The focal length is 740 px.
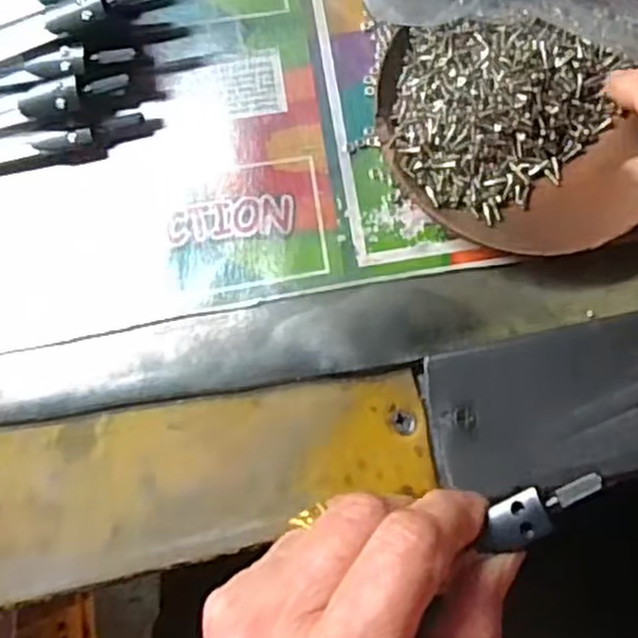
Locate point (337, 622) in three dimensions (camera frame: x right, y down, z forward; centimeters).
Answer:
(0.6, 6.8, 19.0)

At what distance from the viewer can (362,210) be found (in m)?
0.28

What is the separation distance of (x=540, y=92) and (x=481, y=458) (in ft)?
0.43

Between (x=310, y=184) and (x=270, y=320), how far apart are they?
5.4 centimetres

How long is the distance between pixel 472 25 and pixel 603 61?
0.05 m

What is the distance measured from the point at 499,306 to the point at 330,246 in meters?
0.07

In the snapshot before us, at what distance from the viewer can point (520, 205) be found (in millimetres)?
262

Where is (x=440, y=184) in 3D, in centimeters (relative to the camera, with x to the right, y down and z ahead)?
(4.5, -5.0, 26.1)

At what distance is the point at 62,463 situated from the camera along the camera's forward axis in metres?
0.27

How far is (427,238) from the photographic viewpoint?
0.27 metres

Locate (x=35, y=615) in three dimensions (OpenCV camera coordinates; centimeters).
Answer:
(-24.0, 24.8, 74.2)

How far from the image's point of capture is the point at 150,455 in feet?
0.89

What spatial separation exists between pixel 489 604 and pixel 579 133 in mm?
163

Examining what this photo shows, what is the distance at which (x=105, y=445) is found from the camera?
10.76 inches

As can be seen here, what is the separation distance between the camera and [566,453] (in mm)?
249

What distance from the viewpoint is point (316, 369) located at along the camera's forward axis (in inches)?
10.46

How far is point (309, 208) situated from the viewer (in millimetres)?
279

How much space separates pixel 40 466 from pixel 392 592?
138mm
